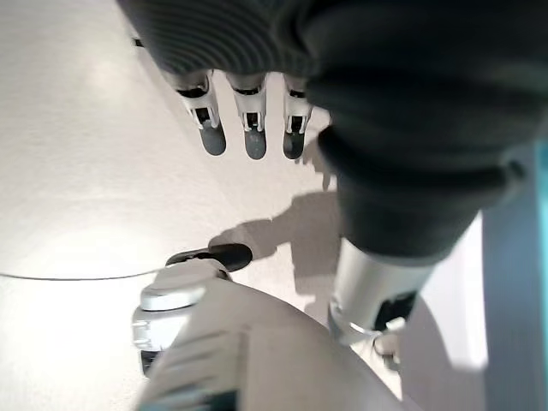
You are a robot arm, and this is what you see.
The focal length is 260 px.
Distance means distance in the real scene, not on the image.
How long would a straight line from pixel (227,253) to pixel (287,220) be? 18.2 cm
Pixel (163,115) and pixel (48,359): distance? 58.7 cm
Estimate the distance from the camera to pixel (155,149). 61.8 cm
